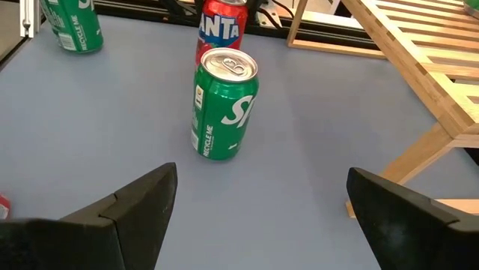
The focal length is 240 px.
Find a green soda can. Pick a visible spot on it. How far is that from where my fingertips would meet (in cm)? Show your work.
Where the fingertips would meet: at (265, 177), depth: about 10.9 cm
Green soda can: at (227, 83), depth: about 22.1 cm
Forward = object depth - fingertip depth = 22.1 - 10.9 = 11.2 cm
Right of the fingertips: about -2.4 cm
Down from the fingertips: about -6.6 cm
Straight-line distance = sqrt(forward^2 + right^2 + down^2) = sqrt(11.2^2 + (-2.4)^2 + (-6.6)^2) = 13.2 cm
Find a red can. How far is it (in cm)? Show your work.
Location: (225, 12)
Edges: (199, 30), (242, 35)
Size in pixels = sqrt((242 - 199)^2 + (35 - 30)^2) = 43 px
True size: about 5.7 cm
Depth = focal length * true size / size in pixels = 240 * 5.7 / 43 = 31.8 cm
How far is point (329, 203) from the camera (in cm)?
29.5
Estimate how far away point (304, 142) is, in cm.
35.6
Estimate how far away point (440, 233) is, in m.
0.06
